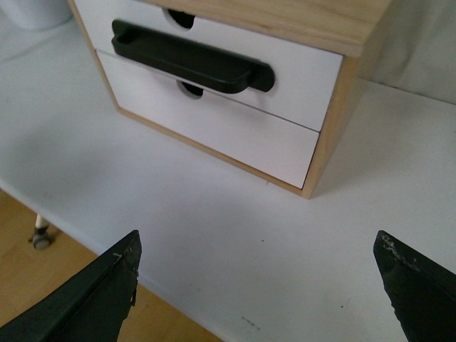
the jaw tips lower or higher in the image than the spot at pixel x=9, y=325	higher
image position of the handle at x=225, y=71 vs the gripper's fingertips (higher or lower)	higher
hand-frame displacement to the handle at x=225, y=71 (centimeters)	left 1.1, up 2.2, forward 19.3
